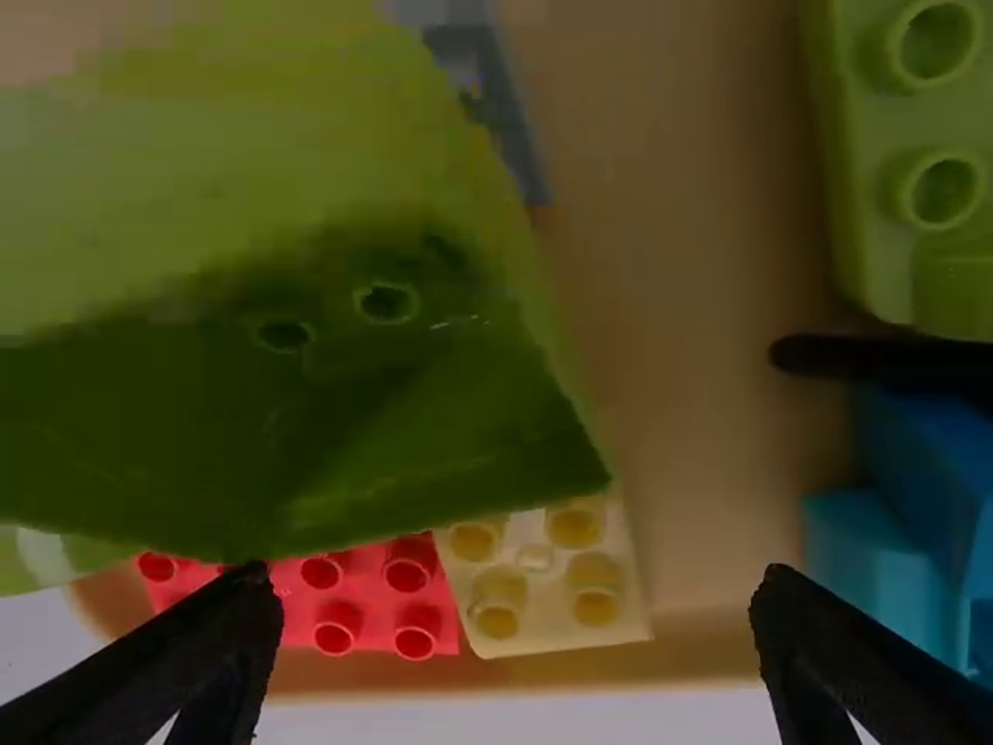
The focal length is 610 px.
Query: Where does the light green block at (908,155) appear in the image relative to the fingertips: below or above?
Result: above
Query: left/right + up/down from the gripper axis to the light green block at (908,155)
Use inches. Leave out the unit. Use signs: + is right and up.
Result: [1.8, 2.6]
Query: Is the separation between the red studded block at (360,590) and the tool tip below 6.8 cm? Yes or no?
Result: yes
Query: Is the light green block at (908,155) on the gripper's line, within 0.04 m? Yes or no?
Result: no
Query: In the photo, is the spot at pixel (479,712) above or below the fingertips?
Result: below
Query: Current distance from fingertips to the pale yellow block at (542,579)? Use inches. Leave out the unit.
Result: 0.4
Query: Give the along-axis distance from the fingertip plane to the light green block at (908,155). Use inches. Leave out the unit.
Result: 0.2
